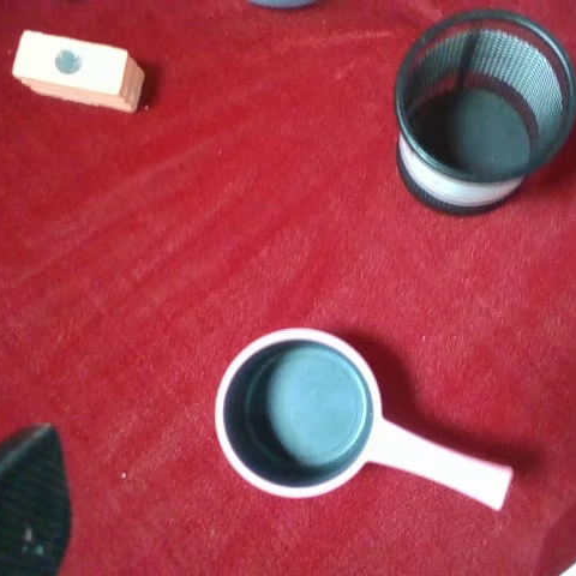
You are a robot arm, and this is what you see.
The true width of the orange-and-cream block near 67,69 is 3.7 cm.
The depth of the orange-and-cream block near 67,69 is 43.0 cm.
